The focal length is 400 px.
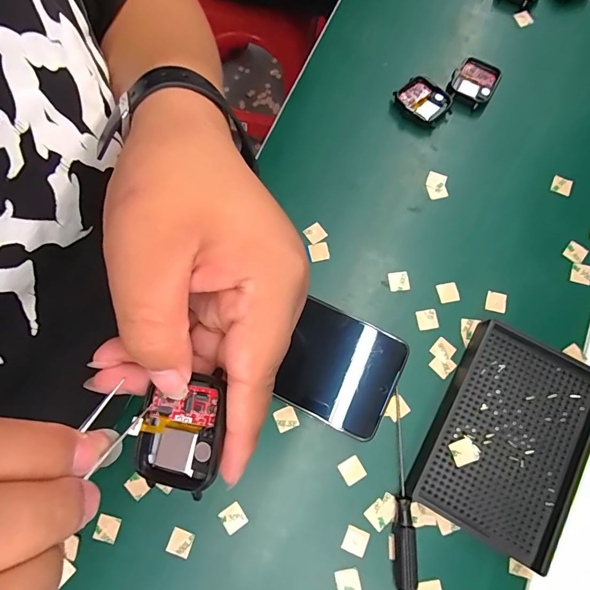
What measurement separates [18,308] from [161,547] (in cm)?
18.2

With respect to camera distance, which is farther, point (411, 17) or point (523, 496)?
point (411, 17)

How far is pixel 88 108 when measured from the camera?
207 mm

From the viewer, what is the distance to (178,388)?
15.7 centimetres

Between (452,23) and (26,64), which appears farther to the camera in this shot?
(452,23)

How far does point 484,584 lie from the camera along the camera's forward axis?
0.260m

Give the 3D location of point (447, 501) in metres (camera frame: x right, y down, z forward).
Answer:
(0.101, 0.137, 0.263)

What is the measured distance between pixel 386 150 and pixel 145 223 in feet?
0.904

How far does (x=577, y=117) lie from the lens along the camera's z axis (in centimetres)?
35.3

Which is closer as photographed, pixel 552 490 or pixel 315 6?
pixel 552 490

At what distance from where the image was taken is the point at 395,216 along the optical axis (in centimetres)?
33.1

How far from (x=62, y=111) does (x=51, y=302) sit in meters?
0.102

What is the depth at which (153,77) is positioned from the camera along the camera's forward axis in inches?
7.10

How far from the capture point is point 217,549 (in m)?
0.267

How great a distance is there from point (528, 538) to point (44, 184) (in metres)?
0.351

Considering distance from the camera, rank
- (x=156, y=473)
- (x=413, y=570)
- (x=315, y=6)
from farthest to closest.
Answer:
(x=315, y=6), (x=413, y=570), (x=156, y=473)

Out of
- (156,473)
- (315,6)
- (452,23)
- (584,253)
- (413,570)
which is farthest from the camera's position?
(315,6)

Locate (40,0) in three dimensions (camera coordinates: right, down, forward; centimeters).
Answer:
(-11.5, -13.4, 18.0)

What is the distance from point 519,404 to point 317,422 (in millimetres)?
142

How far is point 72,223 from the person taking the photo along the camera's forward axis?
21.8cm

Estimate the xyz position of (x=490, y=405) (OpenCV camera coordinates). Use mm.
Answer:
(136, 77, 277)

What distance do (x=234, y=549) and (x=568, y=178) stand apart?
39.4cm

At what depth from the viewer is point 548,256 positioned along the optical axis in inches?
12.78
